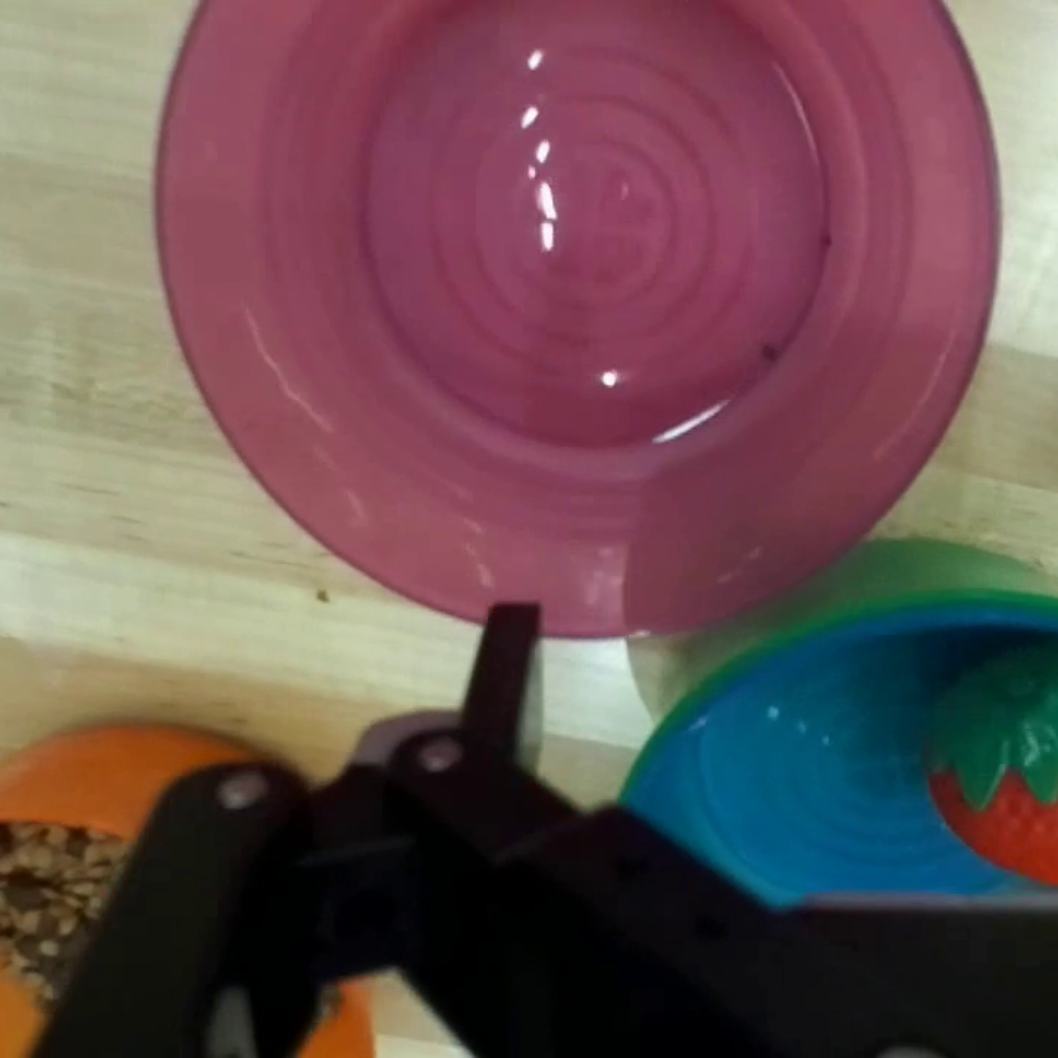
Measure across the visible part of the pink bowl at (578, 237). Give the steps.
Actual size: about 11.8 cm
Edge pixels: (175, 318), (985, 318)
Apparent size = 985 - 175 = 810 px
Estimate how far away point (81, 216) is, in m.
0.201
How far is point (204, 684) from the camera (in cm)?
24.4
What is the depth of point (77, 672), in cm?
24.4
